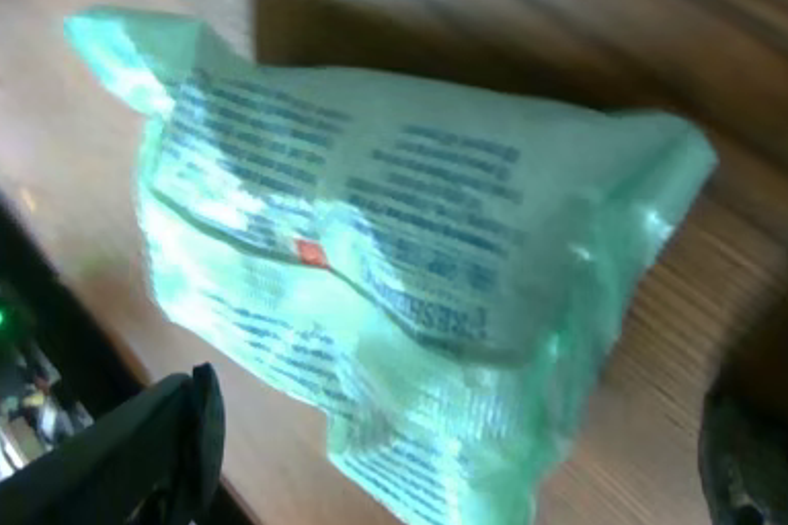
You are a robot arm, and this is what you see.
Input: Shift the hand to face the packet at [409, 226]: how much over and up or down?
Output: left 0.5 cm, then up 2.8 cm
Input: how far do I still have to push forward to be even with the packet at [409, 226]
Output: 0.6 cm
